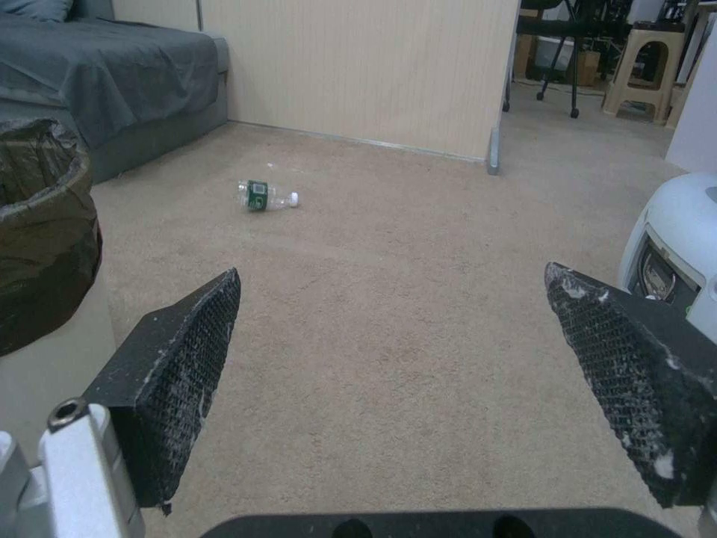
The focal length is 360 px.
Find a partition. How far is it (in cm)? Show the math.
Location: (358, 67)
Opposite edges: (228, 79), (504, 79)
Span in the image = 504 - 228 = 276 px
Actual span ≈ 111.8 cm
Distance from the camera = focal length · actual span / span in the image = 360 · 111.8 / 276 = 145.8 cm
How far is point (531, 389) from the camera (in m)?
0.524
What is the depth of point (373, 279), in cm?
71.9
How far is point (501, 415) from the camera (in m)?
0.483
